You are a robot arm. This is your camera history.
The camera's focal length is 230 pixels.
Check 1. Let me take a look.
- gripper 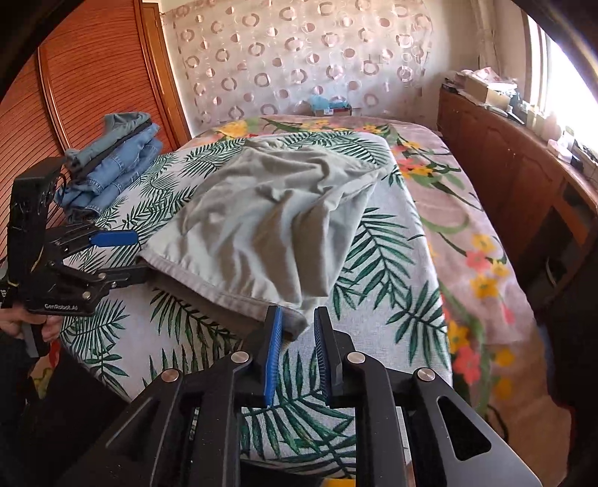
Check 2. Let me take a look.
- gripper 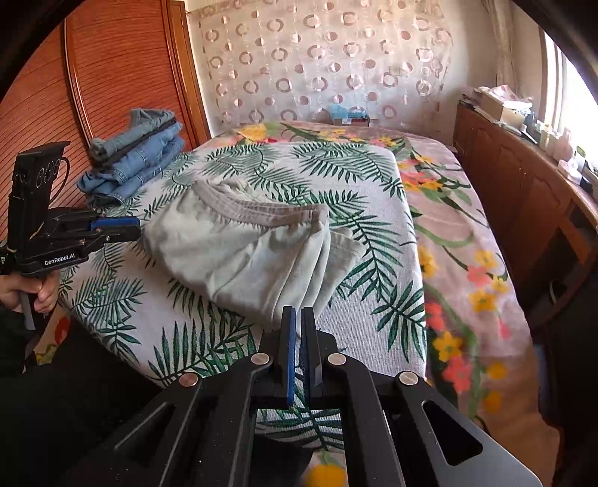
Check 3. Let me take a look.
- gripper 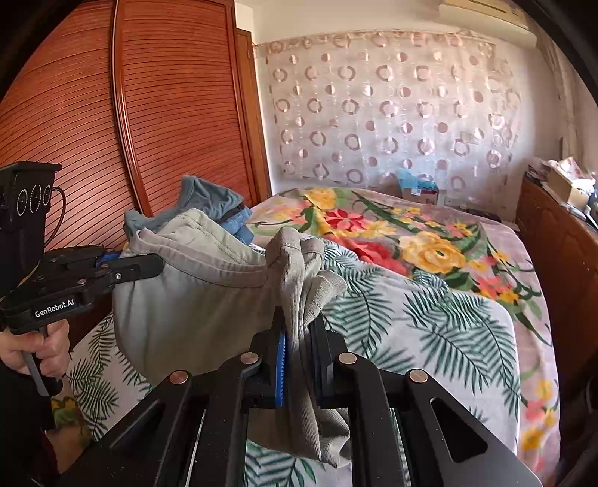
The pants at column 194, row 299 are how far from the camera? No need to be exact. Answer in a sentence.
Measured from the camera, the pants at column 194, row 299 are 163 mm away.
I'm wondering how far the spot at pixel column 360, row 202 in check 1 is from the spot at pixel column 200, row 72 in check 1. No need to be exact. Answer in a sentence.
The spot at pixel column 200, row 72 in check 1 and the spot at pixel column 360, row 202 in check 1 sit about 2286 mm from each other.
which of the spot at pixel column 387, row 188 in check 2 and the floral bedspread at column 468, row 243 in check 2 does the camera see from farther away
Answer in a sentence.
In terms of distance to the camera, between the spot at pixel column 387, row 188 in check 2 and the floral bedspread at column 468, row 243 in check 2 the larger belongs to the floral bedspread at column 468, row 243 in check 2.
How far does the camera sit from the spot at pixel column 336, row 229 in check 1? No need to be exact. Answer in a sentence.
The distance from the camera to the spot at pixel column 336, row 229 in check 1 comes out to 201 mm.
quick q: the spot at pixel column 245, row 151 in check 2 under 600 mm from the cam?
yes
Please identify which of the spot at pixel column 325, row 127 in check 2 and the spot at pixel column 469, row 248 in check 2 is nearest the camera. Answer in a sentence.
Between the spot at pixel column 325, row 127 in check 2 and the spot at pixel column 469, row 248 in check 2, the lens is nearest to the spot at pixel column 469, row 248 in check 2.
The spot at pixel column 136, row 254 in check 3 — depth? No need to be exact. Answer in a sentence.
The camera is separated from the spot at pixel column 136, row 254 in check 3 by 156 mm.
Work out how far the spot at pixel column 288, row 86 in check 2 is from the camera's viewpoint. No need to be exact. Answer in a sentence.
By my estimate, the spot at pixel column 288, row 86 in check 2 is 1649 mm from the camera.
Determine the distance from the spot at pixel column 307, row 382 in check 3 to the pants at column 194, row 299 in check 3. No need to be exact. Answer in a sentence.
The vector from the spot at pixel column 307, row 382 in check 3 to the pants at column 194, row 299 in check 3 has a length of 113 mm.
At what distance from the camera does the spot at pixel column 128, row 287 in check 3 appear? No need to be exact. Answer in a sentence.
The z-distance from the camera to the spot at pixel column 128, row 287 in check 3 is 149 mm.
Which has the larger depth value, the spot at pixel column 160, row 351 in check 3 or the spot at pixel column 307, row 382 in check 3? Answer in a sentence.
Of the spot at pixel column 160, row 351 in check 3 and the spot at pixel column 307, row 382 in check 3, the more distant from the viewpoint is the spot at pixel column 160, row 351 in check 3.
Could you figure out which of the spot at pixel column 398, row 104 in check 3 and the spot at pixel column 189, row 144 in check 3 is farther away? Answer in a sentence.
Of the spot at pixel column 398, row 104 in check 3 and the spot at pixel column 189, row 144 in check 3, the one farther from the camera is the spot at pixel column 398, row 104 in check 3.
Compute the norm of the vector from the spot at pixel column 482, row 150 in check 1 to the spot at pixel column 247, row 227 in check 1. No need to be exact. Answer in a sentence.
distance from the spot at pixel column 482, row 150 in check 1 to the spot at pixel column 247, row 227 in check 1 is roughly 1578 mm
